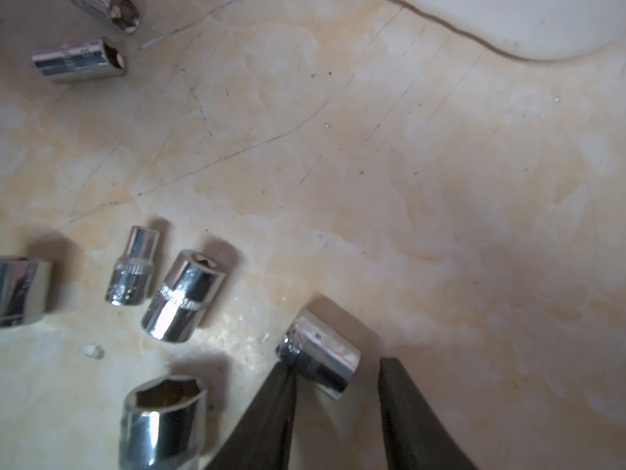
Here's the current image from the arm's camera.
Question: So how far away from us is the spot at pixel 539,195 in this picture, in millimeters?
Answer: 100 millimeters

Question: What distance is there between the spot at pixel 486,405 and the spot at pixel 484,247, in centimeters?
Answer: 5.7 centimeters

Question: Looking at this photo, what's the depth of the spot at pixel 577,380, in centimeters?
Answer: 9.5 centimeters

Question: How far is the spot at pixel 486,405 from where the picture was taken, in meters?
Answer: 0.097 meters

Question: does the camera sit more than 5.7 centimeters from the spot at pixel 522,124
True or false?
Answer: true

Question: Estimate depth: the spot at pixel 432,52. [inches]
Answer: 4.2 inches

